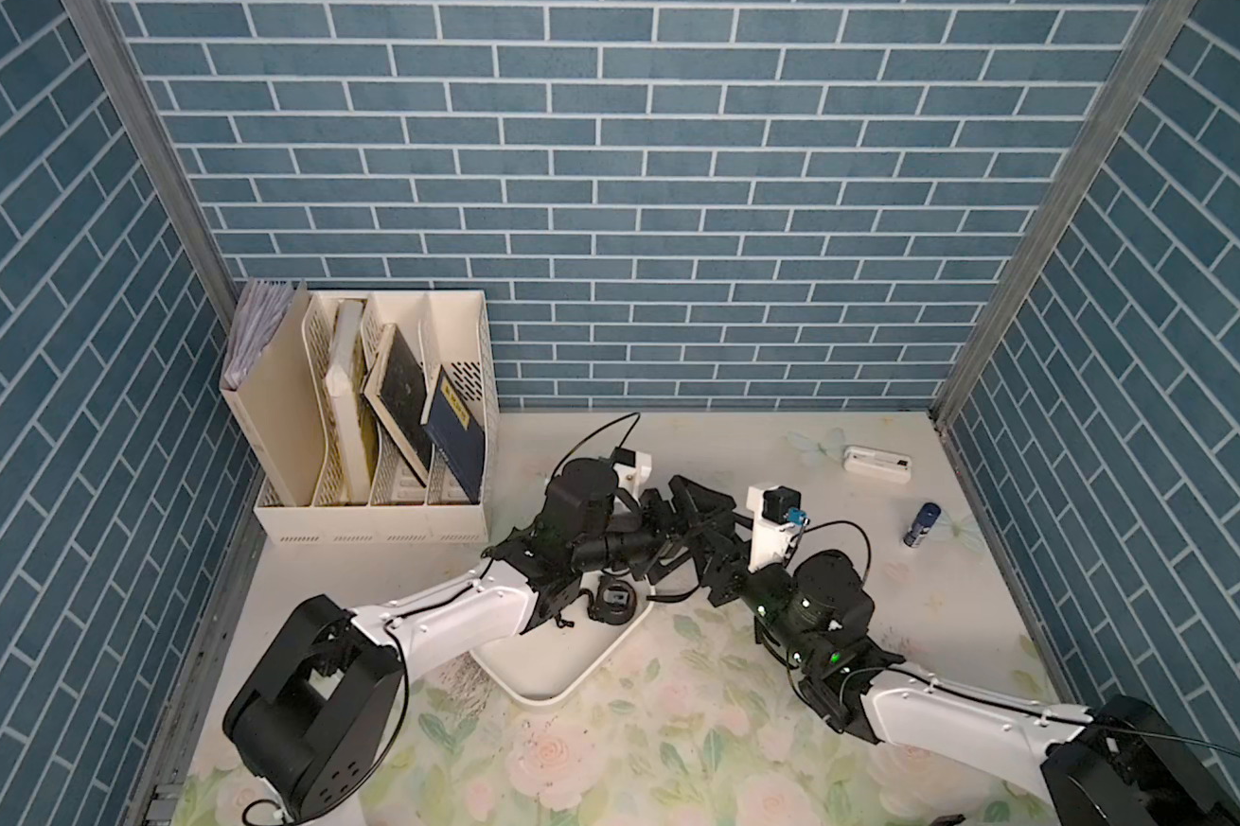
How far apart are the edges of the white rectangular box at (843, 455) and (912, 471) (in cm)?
11.5
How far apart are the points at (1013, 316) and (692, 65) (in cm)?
63.9
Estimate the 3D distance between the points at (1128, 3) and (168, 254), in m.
1.22
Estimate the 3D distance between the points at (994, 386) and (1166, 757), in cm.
80.9
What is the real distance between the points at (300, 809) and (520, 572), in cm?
26.1
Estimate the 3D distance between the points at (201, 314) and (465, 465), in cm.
44.3
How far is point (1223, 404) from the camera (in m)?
0.73
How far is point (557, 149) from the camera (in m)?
0.91
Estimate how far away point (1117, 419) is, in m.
0.87
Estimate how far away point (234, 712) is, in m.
0.49
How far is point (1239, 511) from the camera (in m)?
0.71
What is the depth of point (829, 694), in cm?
65.9
